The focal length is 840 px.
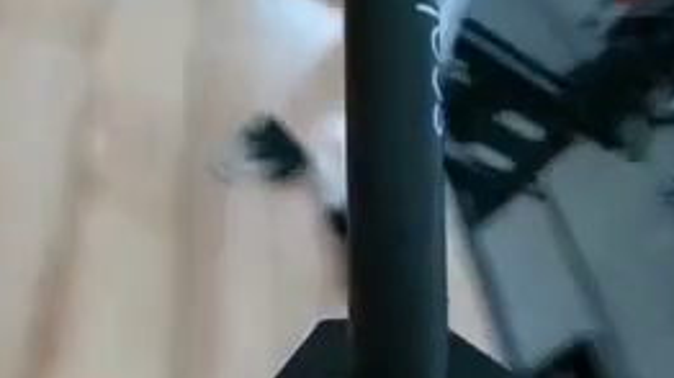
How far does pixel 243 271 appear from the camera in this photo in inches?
13.67

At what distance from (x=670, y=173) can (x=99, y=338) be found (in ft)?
14.400

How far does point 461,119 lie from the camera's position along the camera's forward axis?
0.787 metres

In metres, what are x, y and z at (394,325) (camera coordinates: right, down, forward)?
(0.006, 0.014, 0.083)

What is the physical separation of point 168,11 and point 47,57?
4.60 inches

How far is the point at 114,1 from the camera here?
447mm

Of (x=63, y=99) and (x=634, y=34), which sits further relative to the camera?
(x=634, y=34)

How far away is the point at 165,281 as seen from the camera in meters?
0.314

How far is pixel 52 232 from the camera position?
29.5cm

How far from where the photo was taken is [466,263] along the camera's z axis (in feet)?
1.571

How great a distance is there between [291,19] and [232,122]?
0.170 m

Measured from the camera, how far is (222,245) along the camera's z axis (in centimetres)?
35.2

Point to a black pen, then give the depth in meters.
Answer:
[392,37], 0.088 meters

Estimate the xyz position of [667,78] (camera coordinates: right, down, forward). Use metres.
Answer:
(0.298, -0.100, 0.771)

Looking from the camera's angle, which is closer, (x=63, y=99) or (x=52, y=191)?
(x=52, y=191)

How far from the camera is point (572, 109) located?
2.627 feet

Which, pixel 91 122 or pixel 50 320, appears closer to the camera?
pixel 50 320

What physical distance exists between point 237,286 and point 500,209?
546 millimetres
